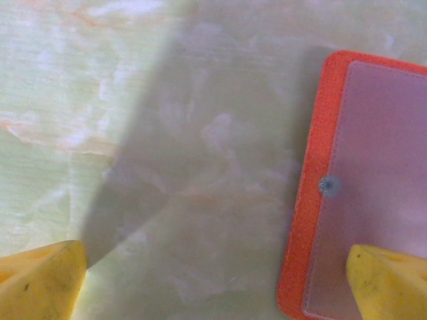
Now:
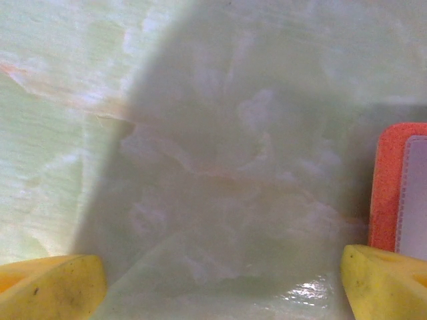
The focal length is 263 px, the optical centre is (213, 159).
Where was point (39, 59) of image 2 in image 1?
[31, 114]
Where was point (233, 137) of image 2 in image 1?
[201, 158]
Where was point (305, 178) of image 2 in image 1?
[274, 187]
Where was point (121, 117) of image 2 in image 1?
[101, 152]
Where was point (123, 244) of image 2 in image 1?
[110, 268]
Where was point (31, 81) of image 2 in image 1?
[25, 131]
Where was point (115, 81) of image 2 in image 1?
[94, 123]
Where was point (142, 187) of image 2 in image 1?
[124, 212]
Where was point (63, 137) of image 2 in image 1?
[53, 175]
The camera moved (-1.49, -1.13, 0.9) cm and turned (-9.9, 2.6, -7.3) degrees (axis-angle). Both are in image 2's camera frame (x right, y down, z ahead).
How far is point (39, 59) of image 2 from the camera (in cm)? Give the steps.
In image 1: (31, 114)
Lens distortion: small
Corrected for the turn = (31, 114) rotated by (9.9, -2.6, 7.3) degrees = (13, 37)
Shift in x = 13 - 39 = -26 px
Pixels from centre = 13 - 213 = -200 px
Depth = (focal length * move right - pixels from centre * move ahead) / shift = (263 * (-1.49) - (-200) * 0.9) / (-26) = (-391.87 - (-180)) / (-26) = -211.87 / (-26) = 8.1 cm
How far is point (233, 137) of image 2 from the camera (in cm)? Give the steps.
In image 1: (201, 158)
Lens distortion: small
Corrected for the turn = (201, 158) rotated by (9.9, -2.6, 7.3) degrees = (192, 110)
Shift in x = 192 - 233 = -41 px
Pixels from centre = 192 - 213 = -21 px
Depth = (focal length * move right - pixels from centre * move ahead) / shift = (263 * (-1.49) - (-21) * 0.9) / (-41) = (-391.87 - (-18.9)) / (-41) = -372.97 / (-41) = 9.1 cm
